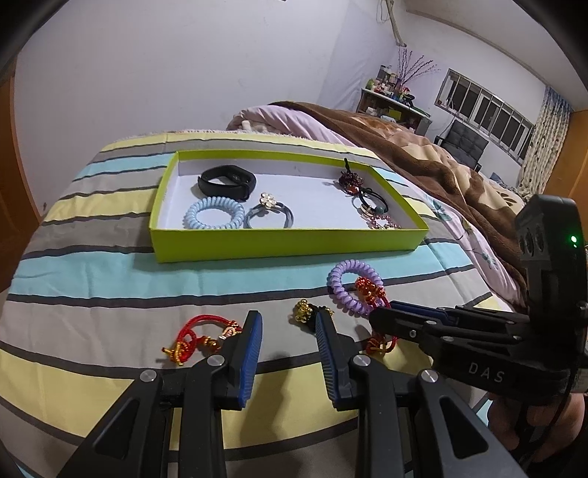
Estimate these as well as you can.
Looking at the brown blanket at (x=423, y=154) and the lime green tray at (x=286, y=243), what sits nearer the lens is the lime green tray.
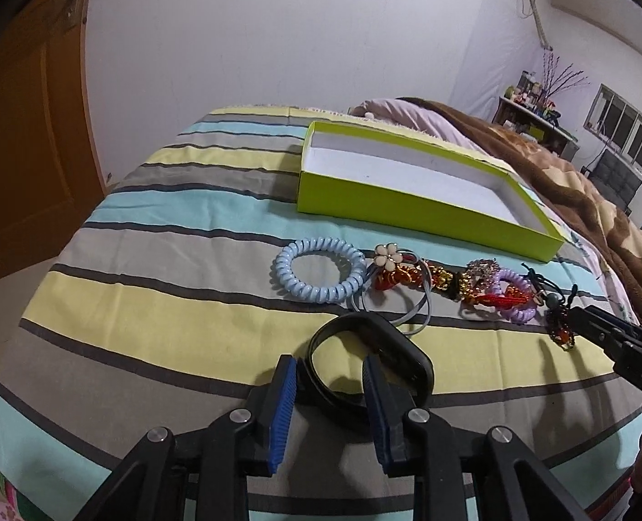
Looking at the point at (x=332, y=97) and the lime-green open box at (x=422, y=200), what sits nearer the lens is the lime-green open box at (x=422, y=200).
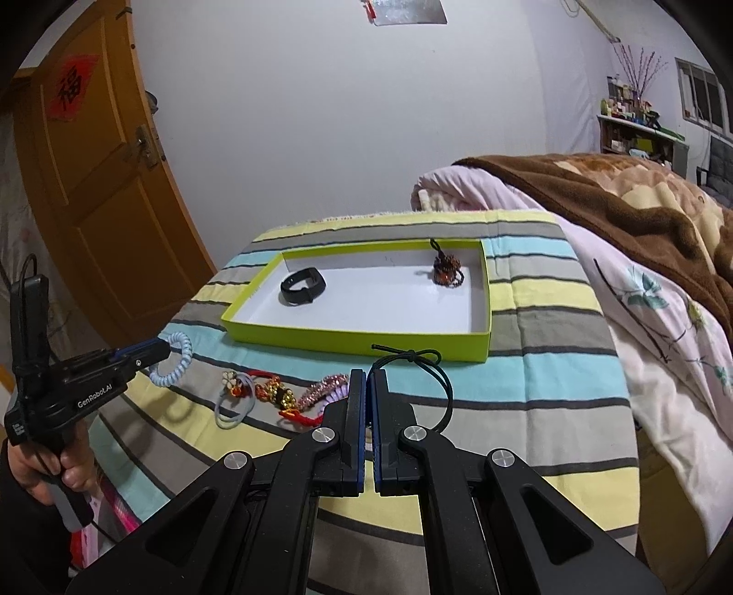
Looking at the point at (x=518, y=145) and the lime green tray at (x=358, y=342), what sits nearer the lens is the lime green tray at (x=358, y=342).
